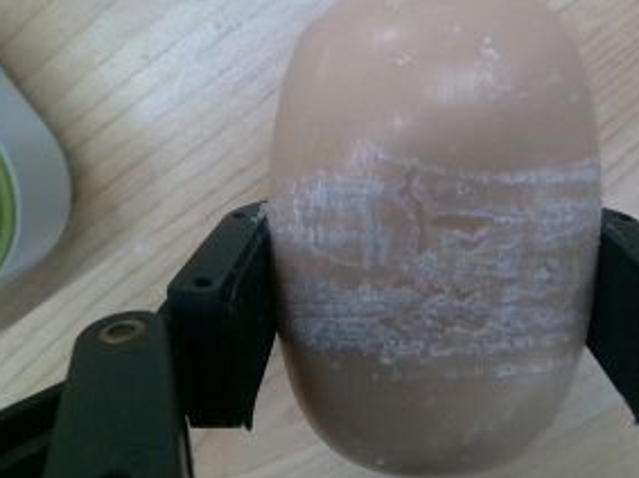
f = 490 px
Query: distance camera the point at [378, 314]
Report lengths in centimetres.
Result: 7cm
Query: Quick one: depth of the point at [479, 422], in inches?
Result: 3in
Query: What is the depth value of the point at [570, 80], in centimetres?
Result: 6cm
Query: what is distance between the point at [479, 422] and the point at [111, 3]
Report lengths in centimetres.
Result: 12cm
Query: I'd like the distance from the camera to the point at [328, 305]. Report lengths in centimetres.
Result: 7cm
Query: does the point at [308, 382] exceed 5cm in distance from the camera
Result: yes
